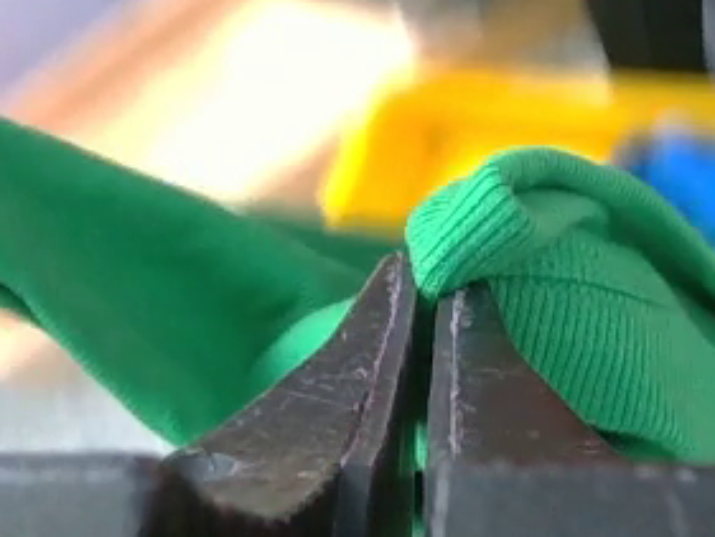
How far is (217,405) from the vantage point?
20.0cm

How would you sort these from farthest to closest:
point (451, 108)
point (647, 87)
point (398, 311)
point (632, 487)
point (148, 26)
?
1. point (148, 26)
2. point (451, 108)
3. point (647, 87)
4. point (398, 311)
5. point (632, 487)

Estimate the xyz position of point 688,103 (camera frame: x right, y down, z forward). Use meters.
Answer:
(0.161, -0.080, 0.469)

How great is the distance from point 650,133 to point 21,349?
0.442 metres

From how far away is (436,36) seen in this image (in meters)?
0.592

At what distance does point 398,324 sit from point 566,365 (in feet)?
0.096

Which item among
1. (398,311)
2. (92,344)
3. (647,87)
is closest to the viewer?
(398,311)

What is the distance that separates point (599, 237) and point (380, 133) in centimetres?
45.3

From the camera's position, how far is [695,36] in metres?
0.459

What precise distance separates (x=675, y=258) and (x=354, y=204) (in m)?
0.432

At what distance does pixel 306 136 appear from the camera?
0.622 meters

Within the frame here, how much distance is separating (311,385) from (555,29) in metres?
0.544

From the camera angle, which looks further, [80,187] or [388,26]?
[388,26]

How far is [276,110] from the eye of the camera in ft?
2.335

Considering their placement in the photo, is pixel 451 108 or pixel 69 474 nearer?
pixel 69 474

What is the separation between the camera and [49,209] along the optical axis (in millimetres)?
196

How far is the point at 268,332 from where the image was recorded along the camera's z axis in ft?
0.666

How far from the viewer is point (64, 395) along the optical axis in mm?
728

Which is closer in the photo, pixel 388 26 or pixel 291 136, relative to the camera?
pixel 291 136

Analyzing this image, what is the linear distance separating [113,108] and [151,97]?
0.041 meters

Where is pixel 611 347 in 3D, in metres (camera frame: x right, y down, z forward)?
(0.035, 0.011, 0.137)

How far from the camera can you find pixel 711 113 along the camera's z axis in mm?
464

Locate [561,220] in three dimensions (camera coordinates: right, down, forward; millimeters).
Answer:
(28, -7, 138)
